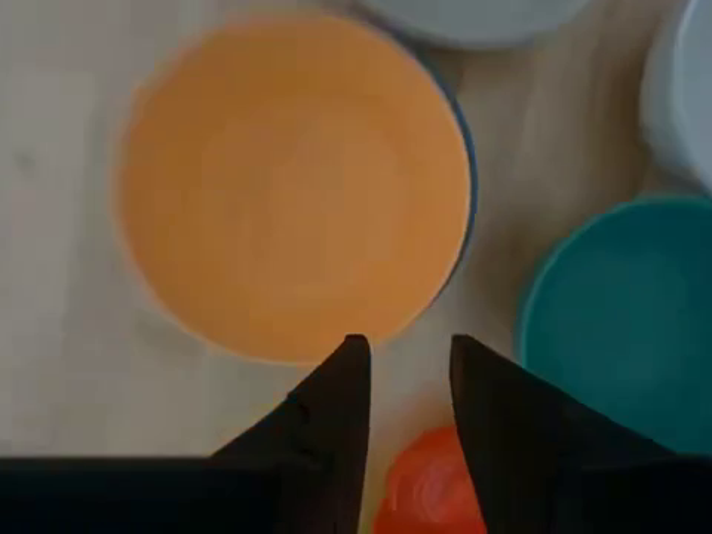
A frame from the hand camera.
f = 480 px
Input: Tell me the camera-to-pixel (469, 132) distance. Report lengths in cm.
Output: 28.4 cm
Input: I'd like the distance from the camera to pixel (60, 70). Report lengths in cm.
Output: 30.8 cm
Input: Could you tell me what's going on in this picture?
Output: A dark two-fingered gripper is held above a pale surface with several round, colourful dishes and a red object on it.
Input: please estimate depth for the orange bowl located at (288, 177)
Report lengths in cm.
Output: 29.3 cm
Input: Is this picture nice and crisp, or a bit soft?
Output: The picture is rather blurry and somewhat dim.
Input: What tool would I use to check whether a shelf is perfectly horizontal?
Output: A spirit level.
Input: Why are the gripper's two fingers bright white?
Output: They aren't white; they're black.
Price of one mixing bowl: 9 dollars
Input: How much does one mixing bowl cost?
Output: One mixing bowl costs 9 dollars.
